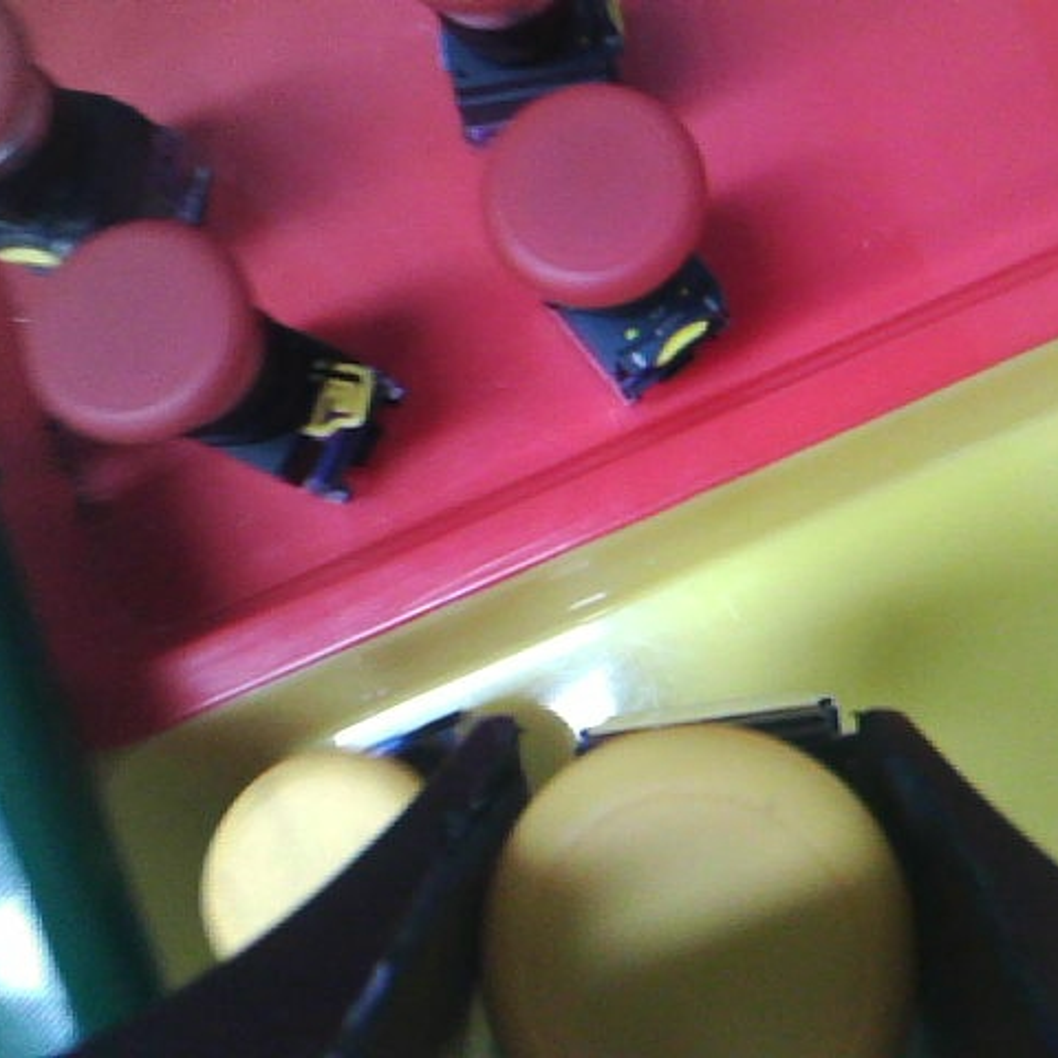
Would a 22 millimeters slot accommodate the red button seen at (x=594, y=186) widthwise? Yes or no? no
depth check: the red tray vs the red button seen at (x=594, y=186), which is farther the red tray
What distance separates the red tray seen at (x=951, y=181) from the red button seen at (x=594, y=186)? Answer in millimetres. 113 millimeters
